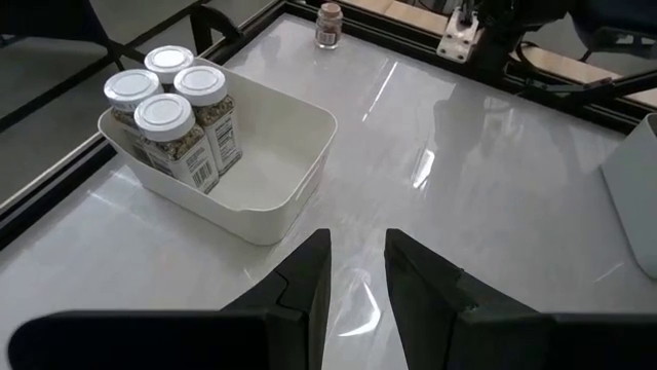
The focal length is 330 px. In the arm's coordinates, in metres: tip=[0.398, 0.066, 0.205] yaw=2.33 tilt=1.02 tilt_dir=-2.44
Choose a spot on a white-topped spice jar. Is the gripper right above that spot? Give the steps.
White-topped spice jar: pixel (169, 58)
Going straight down, the gripper lands at: (320, 367)
Offset right in the picture ≈ -0.152 m
Offset up in the picture ≈ 0.229 m
Picture right, in the arm's axes = (cos(yaw), sin(yaw)) = (cos(2.33), sin(2.33)) = (-0.688, 0.725)
Picture up, in the arm's axes = (-sin(yaw), cos(yaw)) = (-0.725, -0.688)
Move = offset right × picture right + offset up × picture up = -0.152 × (-0.688, 0.725) + 0.229 × (-0.725, -0.688) = (-0.061, -0.268) m
Target = tip + move = (0.398, 0.066) + (-0.061, -0.268) = (0.337, -0.202) m
Distance to move = √((-0.061)² + (-0.268)²) = 0.275 m
Lined up (within 0.02 m)? 0.275 ≥ 0.02, so no
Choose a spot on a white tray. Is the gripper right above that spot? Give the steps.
White tray: pixel (244, 198)
Going straight down, the gripper lands at: (320, 367)
Offset right in the picture ≈ -0.084 m
Offset up in the picture ≈ 0.157 m
Picture right, in the arm's axes = (cos(yaw), sin(yaw)) = (cos(2.33), sin(2.33)) = (-0.688, 0.725)
Picture up, in the arm's axes = (-sin(yaw), cos(yaw)) = (-0.725, -0.688)
Move = offset right × picture right + offset up × picture up = -0.084 × (-0.688, 0.725) + 0.157 × (-0.725, -0.688) = (-0.056, -0.169) m
Target = tip + move = (0.398, 0.066) + (-0.056, -0.169) = (0.342, -0.103) m
Distance to move = √((-0.056)² + (-0.169)²) = 0.178 m
Lined up (within 0.02 m)? 0.178 ≥ 0.02, so no
